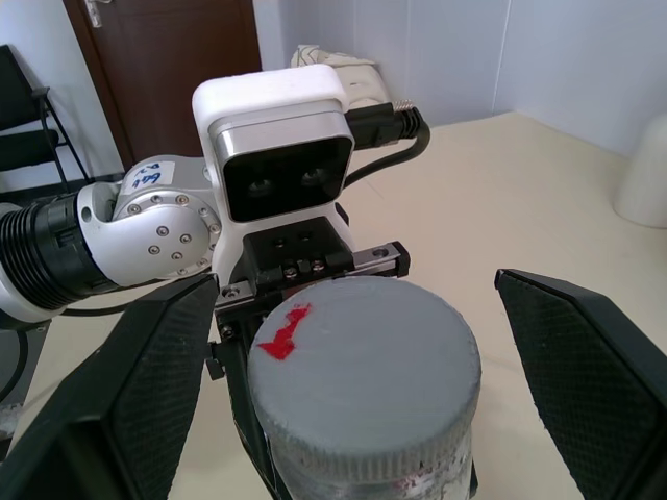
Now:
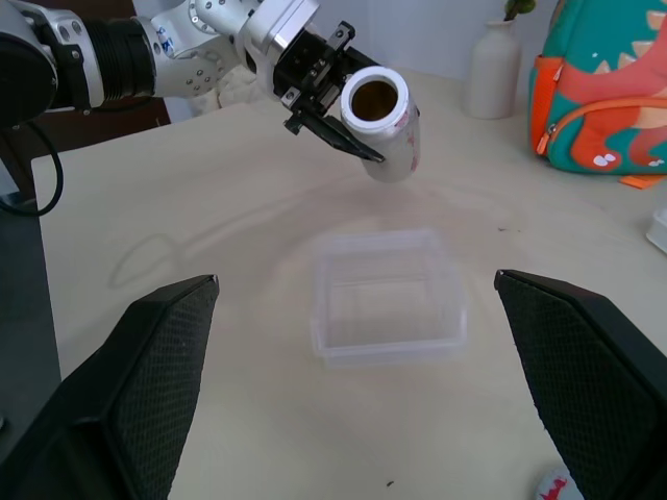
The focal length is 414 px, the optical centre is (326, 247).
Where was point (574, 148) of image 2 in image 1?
out of view
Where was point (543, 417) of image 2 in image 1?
on the gripper
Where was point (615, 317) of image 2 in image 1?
on the gripper
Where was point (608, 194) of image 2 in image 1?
out of view
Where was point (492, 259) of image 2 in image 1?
out of view
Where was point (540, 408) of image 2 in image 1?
on the gripper
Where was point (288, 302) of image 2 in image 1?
out of view
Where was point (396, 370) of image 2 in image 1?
out of view
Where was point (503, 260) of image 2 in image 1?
out of view
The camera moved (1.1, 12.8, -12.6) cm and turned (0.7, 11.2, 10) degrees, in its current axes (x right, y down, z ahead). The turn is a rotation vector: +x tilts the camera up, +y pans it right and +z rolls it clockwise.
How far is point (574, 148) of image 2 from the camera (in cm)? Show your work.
Match in image 1: out of view, so can't triangulate
Depth ≈ 45.2 cm
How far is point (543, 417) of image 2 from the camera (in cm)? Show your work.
Match in image 1: it moves with the camera, so can't triangulate
Depth ≈ 8.1 cm
